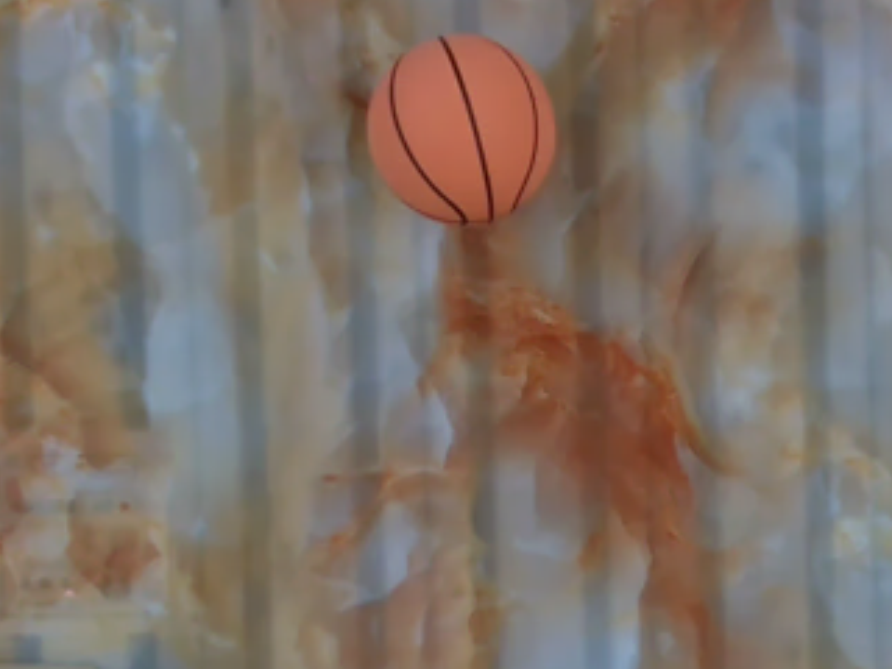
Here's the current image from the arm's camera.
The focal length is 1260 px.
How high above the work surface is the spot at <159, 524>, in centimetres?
0.0 cm
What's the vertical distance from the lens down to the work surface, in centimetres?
44.7 cm
